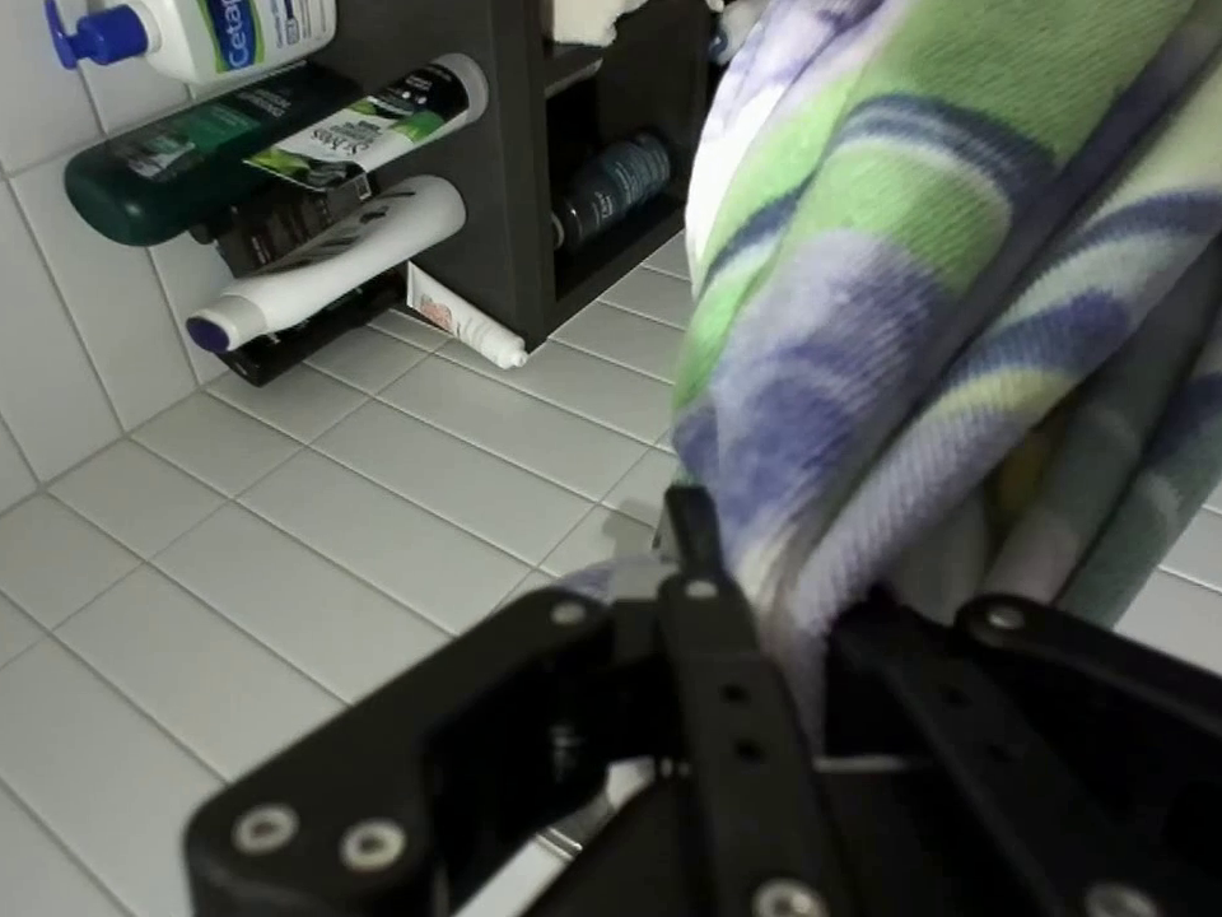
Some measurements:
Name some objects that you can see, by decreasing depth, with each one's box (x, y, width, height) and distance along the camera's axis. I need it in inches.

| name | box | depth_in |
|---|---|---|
| black shelf unit | [318, 0, 394, 348] | 36.1 |
| dark blue bottle | [554, 131, 118, 120] | 35.4 |
| small white tube | [407, 261, 121, 108] | 32.2 |
| white bottle | [186, 176, 280, 177] | 27.9 |
| dark green bottle | [65, 61, 298, 185] | 24.5 |

